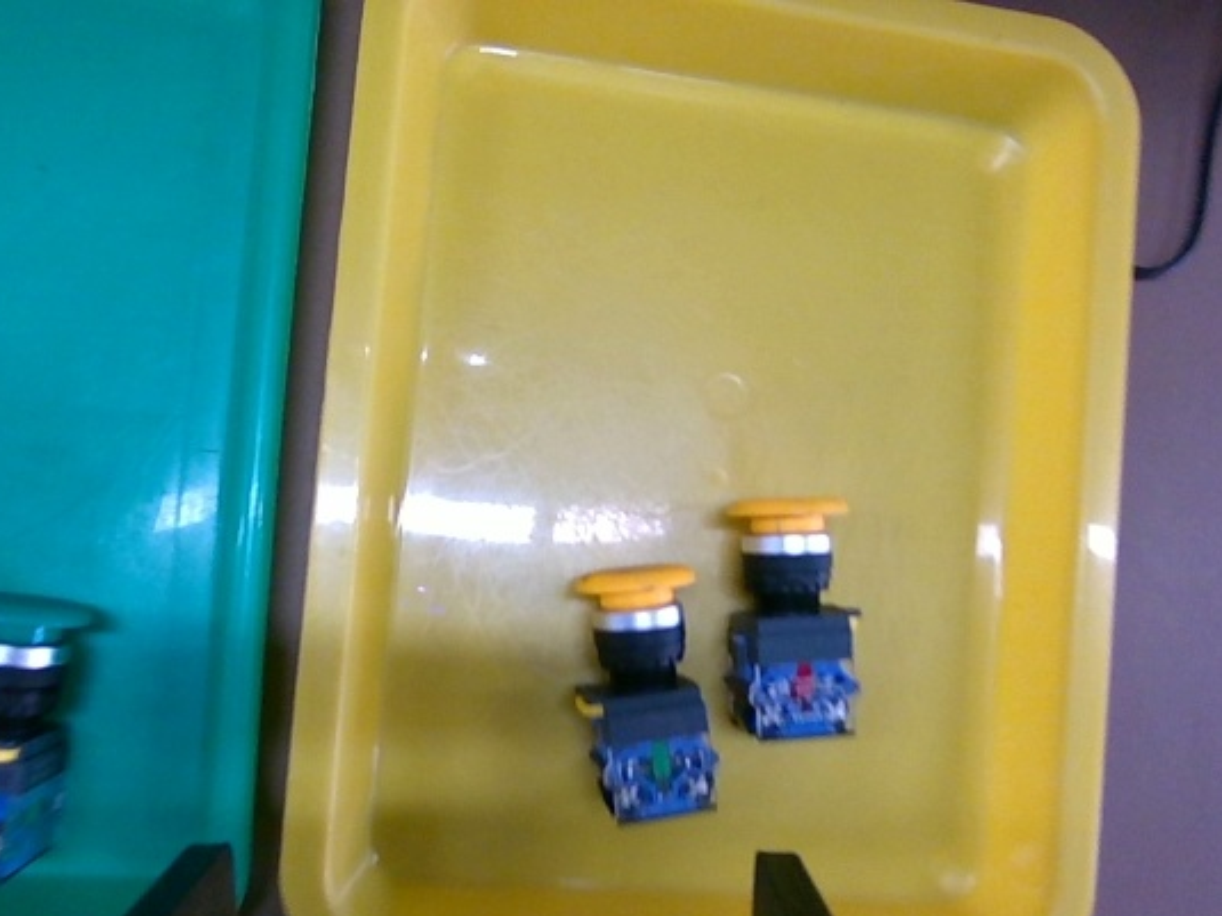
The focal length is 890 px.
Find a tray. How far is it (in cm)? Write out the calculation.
Position in the image: (738, 298)
Edges: (319, 475), (1115, 522)
Size in the image = √((1115 − 319)² + (522 − 475)²) = 797 px
Real size ≈ 26.3 cm
Depth = focal length × real size ÷ size in the image = 890 × 26.3 ÷ 797 = 29.4 cm
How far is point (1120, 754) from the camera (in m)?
0.327
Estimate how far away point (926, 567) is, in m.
0.318
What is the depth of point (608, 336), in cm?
30.5
